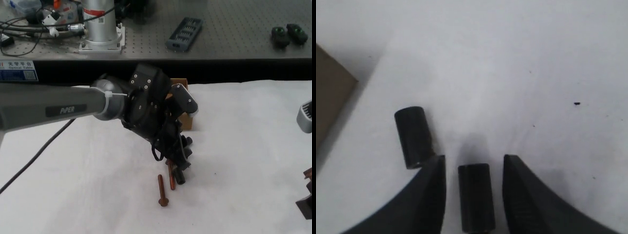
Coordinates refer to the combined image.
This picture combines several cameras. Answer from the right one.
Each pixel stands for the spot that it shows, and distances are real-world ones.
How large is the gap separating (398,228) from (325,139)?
123mm

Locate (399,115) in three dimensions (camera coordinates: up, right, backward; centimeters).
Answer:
(0.1, -4.4, -15.8)

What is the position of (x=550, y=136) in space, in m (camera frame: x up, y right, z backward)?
(-0.012, 0.049, -0.165)

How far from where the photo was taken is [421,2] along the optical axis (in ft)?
0.62

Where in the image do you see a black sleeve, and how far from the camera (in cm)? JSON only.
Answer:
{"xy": [476, 197], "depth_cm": 14.4}

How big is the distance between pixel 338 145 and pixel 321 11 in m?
0.10

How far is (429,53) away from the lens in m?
0.18

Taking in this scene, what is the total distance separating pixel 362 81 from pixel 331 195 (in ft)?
0.24

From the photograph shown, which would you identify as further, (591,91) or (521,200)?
(591,91)

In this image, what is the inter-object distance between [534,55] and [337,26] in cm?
14.0

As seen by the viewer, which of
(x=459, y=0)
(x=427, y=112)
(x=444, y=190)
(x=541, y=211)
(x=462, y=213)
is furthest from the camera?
(x=459, y=0)

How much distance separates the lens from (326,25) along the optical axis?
18.7 cm

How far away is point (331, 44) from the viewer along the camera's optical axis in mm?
183

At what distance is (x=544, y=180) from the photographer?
159 millimetres

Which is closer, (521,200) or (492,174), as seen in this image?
(521,200)

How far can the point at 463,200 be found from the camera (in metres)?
0.14

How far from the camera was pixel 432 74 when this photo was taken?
176 millimetres

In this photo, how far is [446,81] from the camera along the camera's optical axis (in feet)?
0.57
